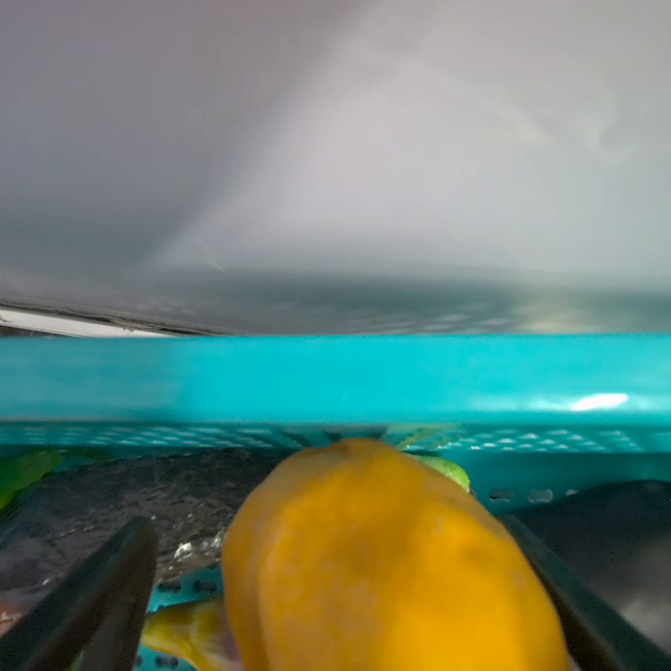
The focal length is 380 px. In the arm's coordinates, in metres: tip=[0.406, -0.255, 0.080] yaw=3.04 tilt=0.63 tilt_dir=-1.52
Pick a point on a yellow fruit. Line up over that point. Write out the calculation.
Yellow fruit: pixel (383, 558)
Spot straight below the gripper: (316, 539)
Error right in the picture ≈ 0.015 m
Error up in the picture ≈ 0.009 m (measured in the arm's xy plane; from this camera angle, the point appears below the landing spot)
Picture right, in the arm's axes = (cos(yaw), sin(yaw)) = (cos(3.04), sin(3.04)) = (-0.995, 0.101)
Picture up, in the arm's axes = (-sin(yaw), cos(yaw)) = (-0.101, -0.995)
Move = error right × picture right + error up × picture up = 0.015 × (-0.995, 0.101) + 0.009 × (-0.101, -0.995) = (-0.016, -0.007) m
Goal = tip + move = (0.406, -0.255) + (-0.016, -0.007) = (0.390, -0.262) m
Distance to move = √((-0.016)² + (-0.007)²) = 0.017 m
Lined up before the move (within 0.02 m)? 0.017 < 0.02, so yes
